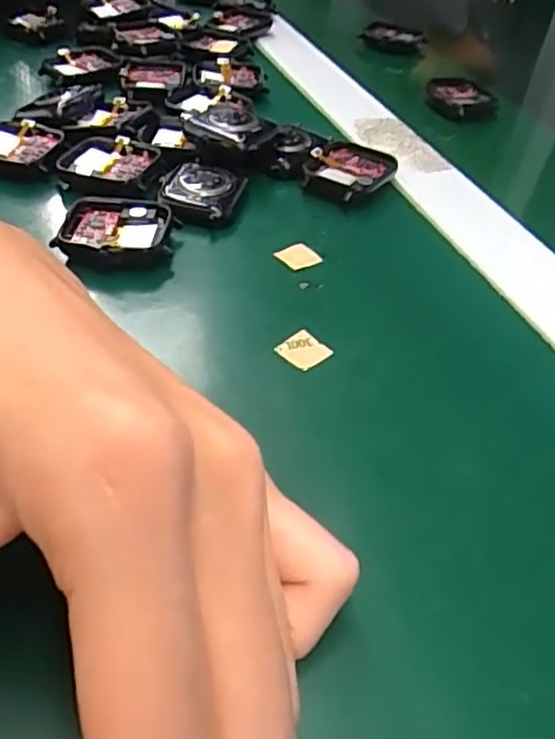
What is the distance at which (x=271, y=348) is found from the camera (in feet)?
0.771

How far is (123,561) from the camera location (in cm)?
9.9

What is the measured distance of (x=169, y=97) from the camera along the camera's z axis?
14.31 inches

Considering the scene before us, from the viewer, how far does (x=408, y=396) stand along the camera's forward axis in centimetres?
22.5

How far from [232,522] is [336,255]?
18.0 cm

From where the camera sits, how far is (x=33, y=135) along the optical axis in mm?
321

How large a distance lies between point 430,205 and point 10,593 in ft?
0.815

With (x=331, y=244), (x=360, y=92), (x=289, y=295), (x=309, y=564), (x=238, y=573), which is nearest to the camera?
(x=238, y=573)

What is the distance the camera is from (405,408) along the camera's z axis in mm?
221

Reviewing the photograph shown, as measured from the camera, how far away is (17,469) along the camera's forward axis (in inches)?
4.21

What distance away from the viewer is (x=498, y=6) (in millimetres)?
1385

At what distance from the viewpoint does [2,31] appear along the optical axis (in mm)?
441

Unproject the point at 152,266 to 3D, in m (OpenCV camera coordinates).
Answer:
(-0.050, -0.041, 0.260)

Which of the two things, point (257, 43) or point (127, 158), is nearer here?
point (127, 158)

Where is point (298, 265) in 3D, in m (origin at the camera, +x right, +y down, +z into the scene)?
(0.009, -0.043, 0.272)

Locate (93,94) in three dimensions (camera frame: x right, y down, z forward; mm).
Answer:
(-99, -148, 347)

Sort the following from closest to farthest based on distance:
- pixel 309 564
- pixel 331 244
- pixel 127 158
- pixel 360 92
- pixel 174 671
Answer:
pixel 174 671 < pixel 309 564 < pixel 331 244 < pixel 127 158 < pixel 360 92

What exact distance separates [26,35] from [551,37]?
62.0 centimetres

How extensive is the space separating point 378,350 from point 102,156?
0.169m

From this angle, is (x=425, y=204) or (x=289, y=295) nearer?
(x=289, y=295)

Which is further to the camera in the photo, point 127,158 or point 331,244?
point 127,158

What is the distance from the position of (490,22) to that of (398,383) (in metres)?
1.488
